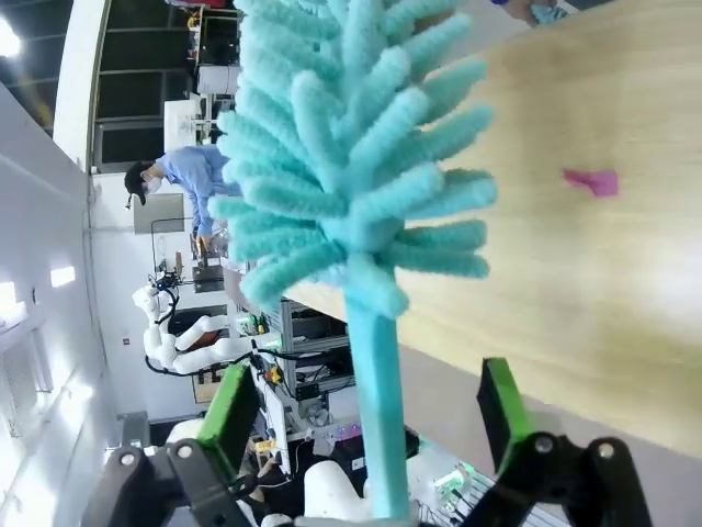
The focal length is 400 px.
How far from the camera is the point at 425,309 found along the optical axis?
283mm

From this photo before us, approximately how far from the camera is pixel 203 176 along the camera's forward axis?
213.6 centimetres

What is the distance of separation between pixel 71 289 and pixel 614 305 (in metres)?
5.390

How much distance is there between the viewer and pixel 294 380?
227.9 cm

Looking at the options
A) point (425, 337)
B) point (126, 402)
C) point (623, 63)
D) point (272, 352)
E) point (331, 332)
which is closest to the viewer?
point (623, 63)

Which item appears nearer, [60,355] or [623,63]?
[623,63]

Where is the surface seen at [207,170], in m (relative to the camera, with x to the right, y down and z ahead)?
(-0.825, -0.581, 2.147)

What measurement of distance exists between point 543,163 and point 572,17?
8.0 centimetres

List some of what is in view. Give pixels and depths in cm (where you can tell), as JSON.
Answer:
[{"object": "top board", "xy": [581, 275], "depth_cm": 16.7}, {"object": "duster", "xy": [340, 153]}, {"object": "pink scrap", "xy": [592, 181], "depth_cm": 15.5}]

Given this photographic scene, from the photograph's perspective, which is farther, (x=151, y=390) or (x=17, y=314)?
(x=151, y=390)

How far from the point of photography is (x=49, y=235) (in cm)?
342.7

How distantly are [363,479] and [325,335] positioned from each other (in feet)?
3.122

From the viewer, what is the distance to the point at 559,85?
161 mm

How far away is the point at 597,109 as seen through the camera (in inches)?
5.74

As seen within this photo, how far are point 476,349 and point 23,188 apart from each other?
3.976 metres

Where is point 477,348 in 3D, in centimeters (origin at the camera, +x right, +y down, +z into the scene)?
(8.0, 4.9, 23.8)

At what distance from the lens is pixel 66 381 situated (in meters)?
3.607

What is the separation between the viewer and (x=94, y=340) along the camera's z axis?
4.996 meters
